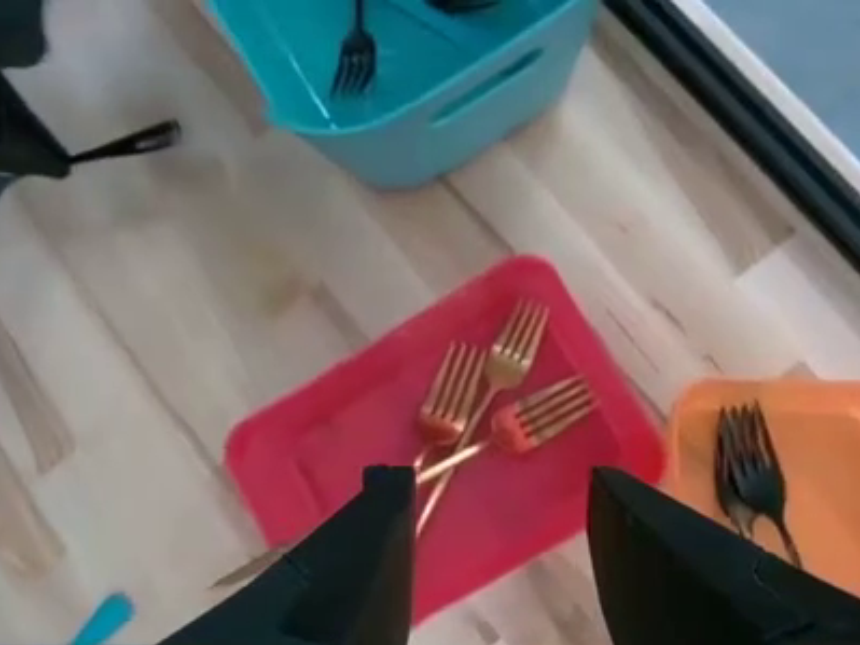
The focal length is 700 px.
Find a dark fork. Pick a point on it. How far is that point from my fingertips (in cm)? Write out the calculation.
Where the fingertips would meet: pixel (519, 502), depth ~ 10.9 cm
Dark fork: pixel (746, 467), depth ~ 35.8 cm
Forward = object depth - fingertip depth = 35.8 - 10.9 = 24.9 cm
Right of the fingertips ~ 14.1 cm
Down from the fingertips ~ 2.5 cm
Distance = sqrt(forward**2 + right**2 + down**2) = sqrt(24.9**2 + 14.1**2 + 2.5**2) = 28.7 cm
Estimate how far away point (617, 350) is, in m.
0.385
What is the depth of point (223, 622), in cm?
6.1
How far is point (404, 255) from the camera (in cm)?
40.7
